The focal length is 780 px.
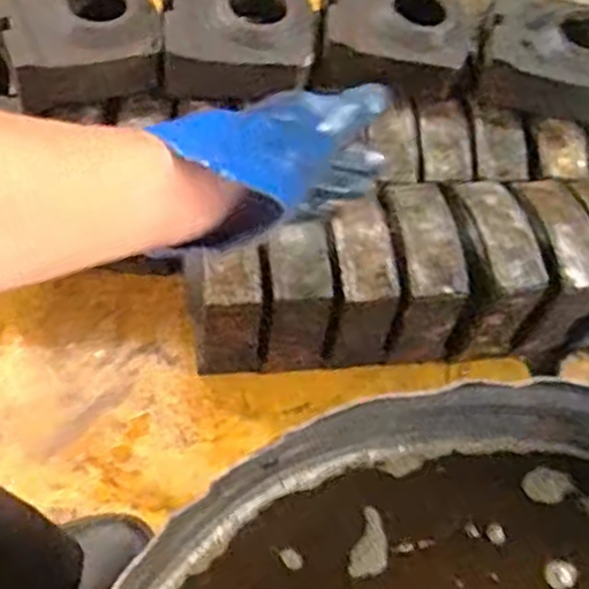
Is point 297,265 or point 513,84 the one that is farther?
point 513,84

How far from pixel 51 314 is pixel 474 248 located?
1.792ft

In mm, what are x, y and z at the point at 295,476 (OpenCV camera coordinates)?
(1, 130, 561)

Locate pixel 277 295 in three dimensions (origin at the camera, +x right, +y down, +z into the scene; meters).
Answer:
(-0.018, 0.001, 0.834)

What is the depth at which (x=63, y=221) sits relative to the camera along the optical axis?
41.0 centimetres

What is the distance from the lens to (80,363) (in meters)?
0.982

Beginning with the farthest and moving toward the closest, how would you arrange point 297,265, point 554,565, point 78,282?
point 78,282, point 297,265, point 554,565

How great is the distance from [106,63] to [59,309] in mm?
323

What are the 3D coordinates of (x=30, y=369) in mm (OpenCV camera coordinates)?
(-329, 93, 977)

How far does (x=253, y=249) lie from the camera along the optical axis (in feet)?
2.753

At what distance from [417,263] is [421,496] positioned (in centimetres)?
34.6

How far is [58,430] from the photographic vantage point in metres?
0.932

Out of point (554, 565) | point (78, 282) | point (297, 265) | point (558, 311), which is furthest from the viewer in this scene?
point (78, 282)

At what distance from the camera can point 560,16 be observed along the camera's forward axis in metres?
1.016

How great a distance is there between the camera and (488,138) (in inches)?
39.29

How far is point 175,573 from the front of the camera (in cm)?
52.4

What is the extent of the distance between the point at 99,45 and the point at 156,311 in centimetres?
33.8

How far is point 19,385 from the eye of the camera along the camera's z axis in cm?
96.1

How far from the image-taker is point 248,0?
0.973 m

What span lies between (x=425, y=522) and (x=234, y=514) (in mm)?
138

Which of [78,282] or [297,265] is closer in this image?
[297,265]

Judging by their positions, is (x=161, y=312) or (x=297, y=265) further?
(x=161, y=312)

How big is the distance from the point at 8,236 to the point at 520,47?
79.4cm
